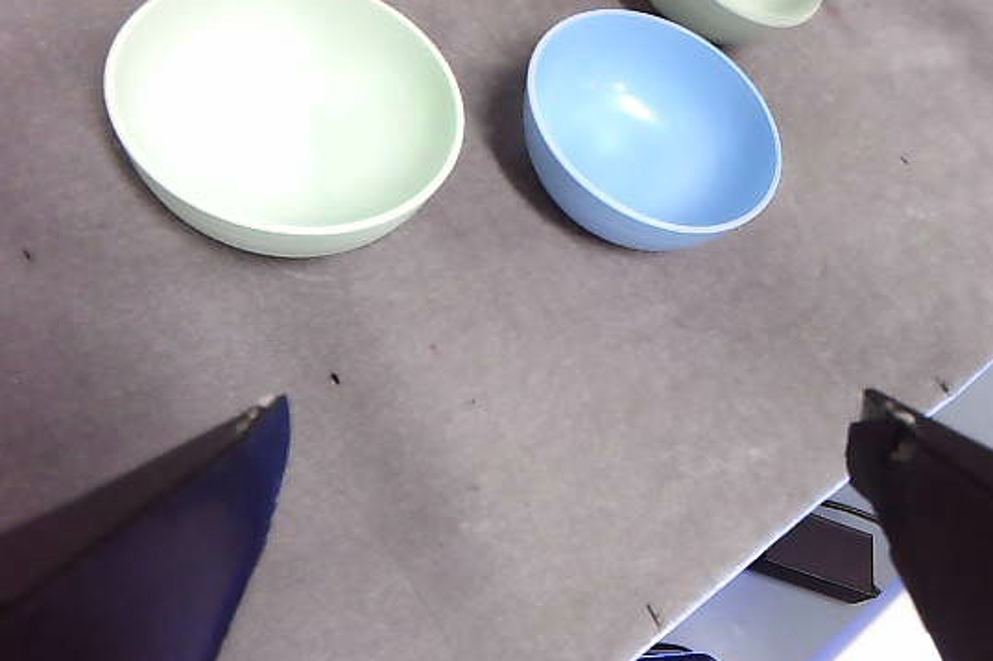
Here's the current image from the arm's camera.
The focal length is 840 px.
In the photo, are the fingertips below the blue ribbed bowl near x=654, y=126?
Yes.

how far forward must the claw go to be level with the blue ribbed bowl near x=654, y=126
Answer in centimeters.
About 35.8 cm, forward only.

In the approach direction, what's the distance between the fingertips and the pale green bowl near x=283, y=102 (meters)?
The pale green bowl near x=283, y=102 is 0.282 m ahead.

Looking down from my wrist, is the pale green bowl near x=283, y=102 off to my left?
Yes.

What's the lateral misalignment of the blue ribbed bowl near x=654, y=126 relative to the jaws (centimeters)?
My estimate is 4.5 cm right.

